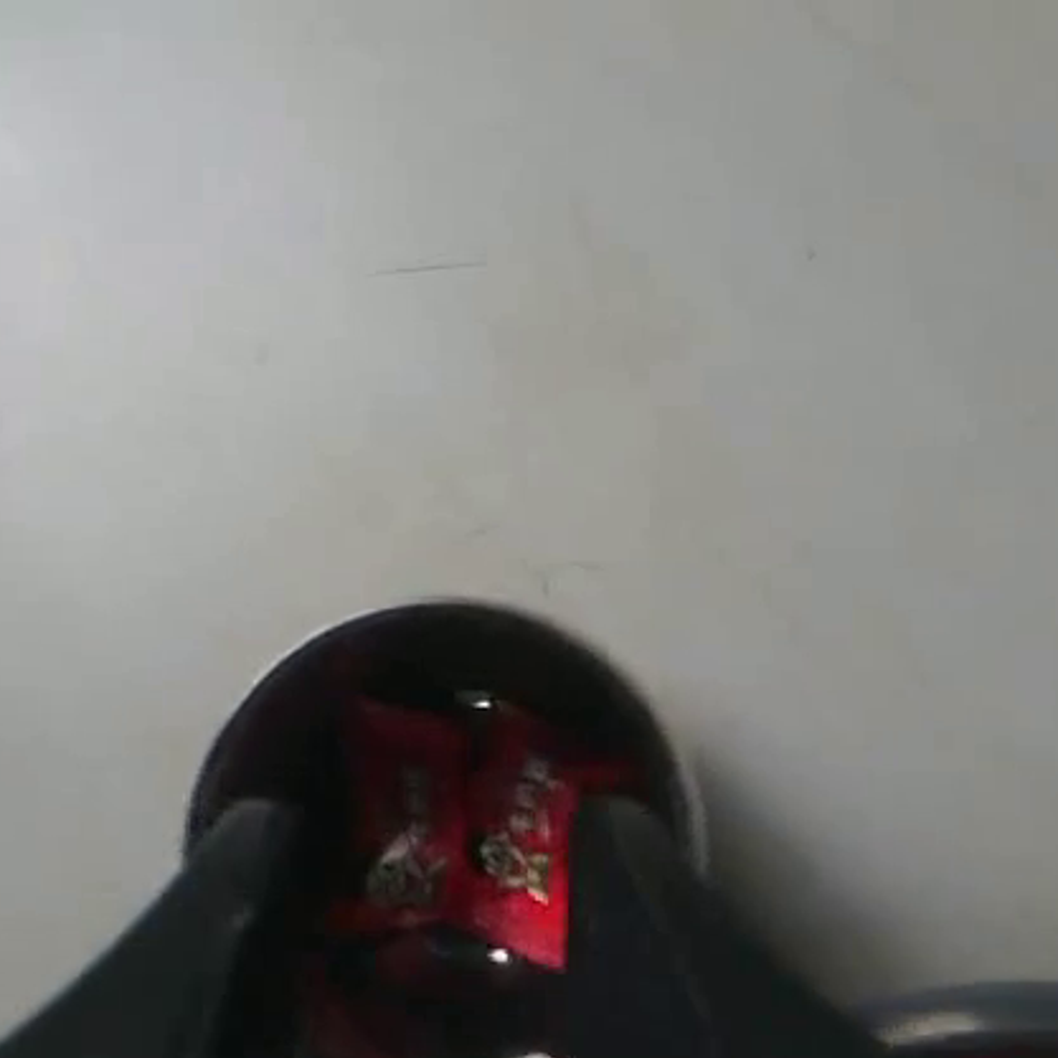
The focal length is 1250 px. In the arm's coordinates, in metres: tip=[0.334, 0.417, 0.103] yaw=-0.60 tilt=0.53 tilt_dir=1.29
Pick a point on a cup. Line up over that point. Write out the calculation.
Cup: at (635, 726)
Spot straight below the gripper: (521, 827)
Error right in the picture: about 0.018 m
Error up in the picture: about 0.016 m
Picture right, in the arm's axes = (cos(yaw), sin(yaw)) = (cos(-0.60), sin(-0.60)) = (0.825, -0.565)
Picture up, in the arm's axes = (-sin(yaw), cos(yaw)) = (0.565, 0.825)
Move = error right * picture right + error up * picture up = 0.018 * (0.825, -0.565) + 0.016 * (0.565, 0.825) = (0.024, 0.003) m
New position = tip + move = (0.334, 0.417) + (0.024, 0.003) = (0.358, 0.420) m
Length of the move = sqrt(0.024^2 + 0.003^2) = 0.024 m
Lined up before moving (within 0.02 m)? 0.024 >= 0.02, so no
